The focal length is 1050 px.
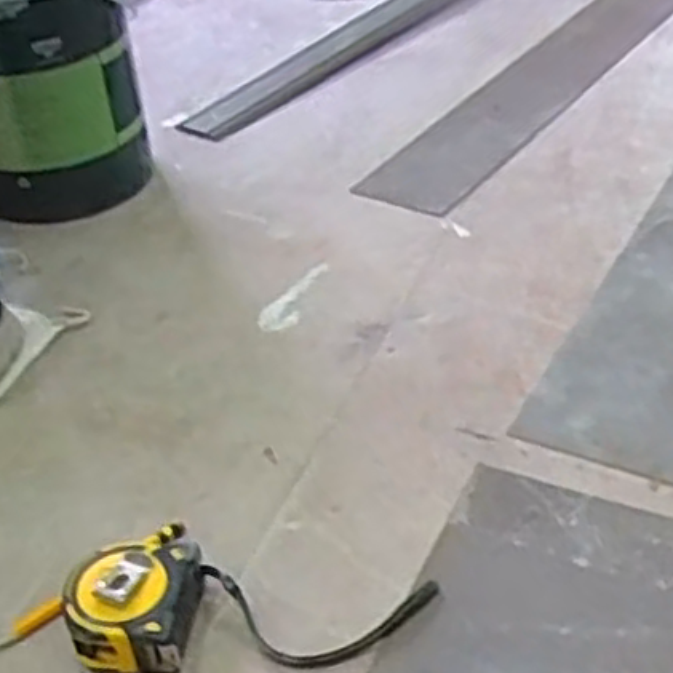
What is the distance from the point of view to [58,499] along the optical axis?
0.63 meters

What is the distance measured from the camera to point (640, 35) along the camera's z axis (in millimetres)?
1132

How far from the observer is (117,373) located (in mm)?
714

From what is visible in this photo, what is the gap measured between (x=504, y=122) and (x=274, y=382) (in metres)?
0.42

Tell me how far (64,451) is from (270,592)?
0.569 feet

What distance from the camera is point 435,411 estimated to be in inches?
26.55

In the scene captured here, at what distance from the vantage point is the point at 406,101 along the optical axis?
1.04 meters

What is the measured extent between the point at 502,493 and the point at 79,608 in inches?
9.86

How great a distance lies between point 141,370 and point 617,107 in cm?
54.8

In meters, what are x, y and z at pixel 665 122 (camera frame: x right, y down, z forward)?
(0.303, -0.197, 0.981)

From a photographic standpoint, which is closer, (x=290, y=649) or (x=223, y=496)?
(x=290, y=649)

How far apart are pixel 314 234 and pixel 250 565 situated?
35.1 cm

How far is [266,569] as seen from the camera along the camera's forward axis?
57.6 centimetres

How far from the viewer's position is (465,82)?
1048 millimetres

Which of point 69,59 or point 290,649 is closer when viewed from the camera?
point 290,649

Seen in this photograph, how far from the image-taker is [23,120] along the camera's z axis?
806mm

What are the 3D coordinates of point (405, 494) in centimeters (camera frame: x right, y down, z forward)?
(4.1, 9.4, 62.5)

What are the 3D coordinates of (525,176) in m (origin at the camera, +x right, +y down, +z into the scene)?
(0.161, -0.137, 0.909)

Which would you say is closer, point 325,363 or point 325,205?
point 325,363

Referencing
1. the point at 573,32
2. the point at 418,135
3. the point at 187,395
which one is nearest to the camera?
the point at 187,395

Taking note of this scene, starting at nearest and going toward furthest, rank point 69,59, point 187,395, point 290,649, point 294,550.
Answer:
point 290,649 < point 294,550 < point 187,395 < point 69,59

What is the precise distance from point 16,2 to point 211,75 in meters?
0.35

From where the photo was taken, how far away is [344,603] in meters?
0.56
